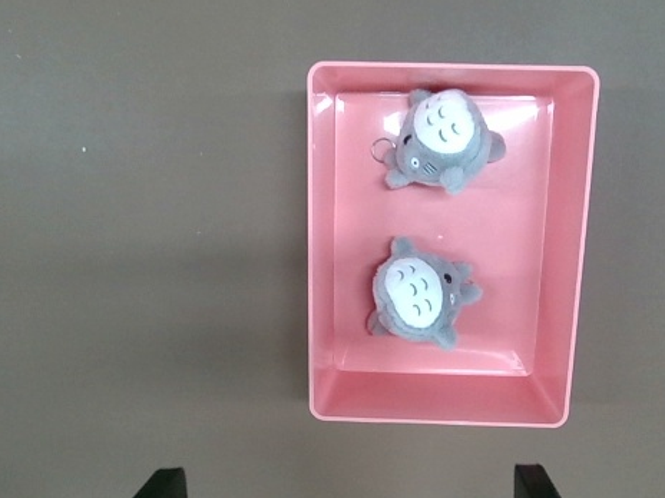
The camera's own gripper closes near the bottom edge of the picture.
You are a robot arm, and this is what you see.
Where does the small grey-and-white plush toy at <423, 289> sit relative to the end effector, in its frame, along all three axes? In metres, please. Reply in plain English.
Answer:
To get to the small grey-and-white plush toy at <423, 289>: 0.048 m to the right, 0.003 m up and 0.363 m forward.
